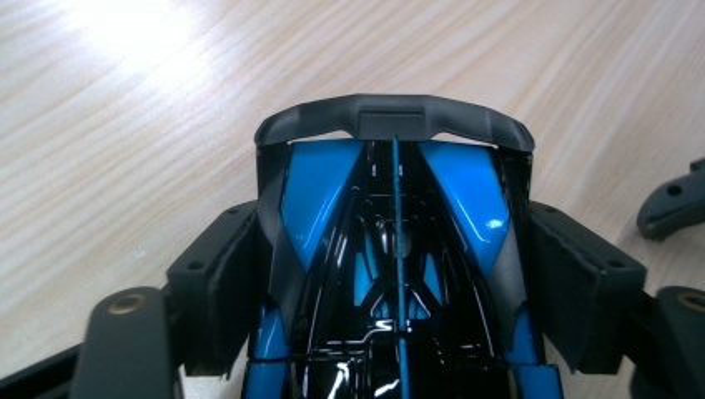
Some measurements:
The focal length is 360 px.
Does the surface at (x=150, y=142) fall at a range of less than 7 centimetres from the camera? Return a boolean. False
Need depth of the surface at (x=431, y=148) from the camera. (Unit: centimeters) A rough figure will do. Approximately 8 centimetres
Is the surface at (x=649, y=291) set back farther from the camera than the surface at (x=529, y=348)? Return a boolean. True
Estimate the distance from the camera to the surface at (x=561, y=283). (Unit: centimeters) A rough figure will do. Approximately 7 centimetres
Taking depth into account, what's the distance between the surface at (x=431, y=148) and the surface at (x=609, y=255) in centimeters? A rough figure will do. Approximately 4 centimetres
